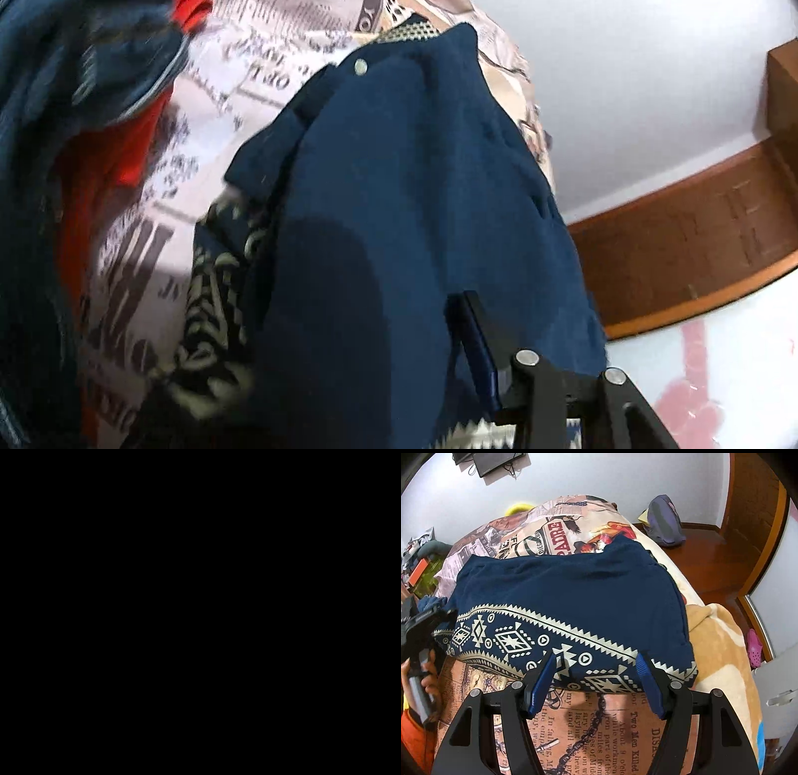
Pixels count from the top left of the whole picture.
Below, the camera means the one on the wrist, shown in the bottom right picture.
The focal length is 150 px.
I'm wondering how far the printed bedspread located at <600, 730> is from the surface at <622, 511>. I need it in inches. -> The 3D distance between the surface at <622, 511> and the printed bedspread located at <600, 730> comes to 57.3 inches.
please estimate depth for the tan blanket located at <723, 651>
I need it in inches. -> From the viewpoint of this photo, the tan blanket located at <723, 651> is 5.4 inches away.
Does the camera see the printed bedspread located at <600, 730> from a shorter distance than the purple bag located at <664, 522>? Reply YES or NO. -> YES
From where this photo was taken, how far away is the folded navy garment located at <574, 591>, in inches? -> The distance from the camera to the folded navy garment located at <574, 591> is 6.2 inches.
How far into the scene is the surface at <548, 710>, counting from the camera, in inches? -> The surface at <548, 710> is at a depth of 5.7 inches.
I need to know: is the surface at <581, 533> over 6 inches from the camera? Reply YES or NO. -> YES
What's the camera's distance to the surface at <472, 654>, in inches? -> The surface at <472, 654> is at a depth of 5.5 inches.
